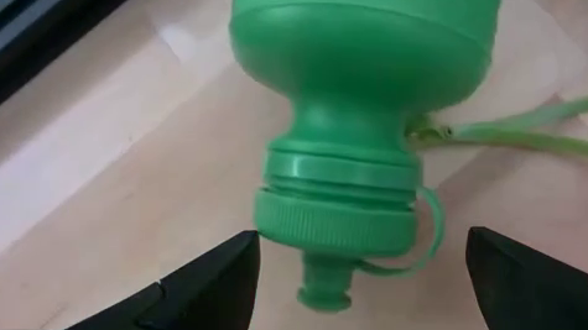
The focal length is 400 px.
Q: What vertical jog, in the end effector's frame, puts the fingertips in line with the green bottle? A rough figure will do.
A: 55 millimetres up
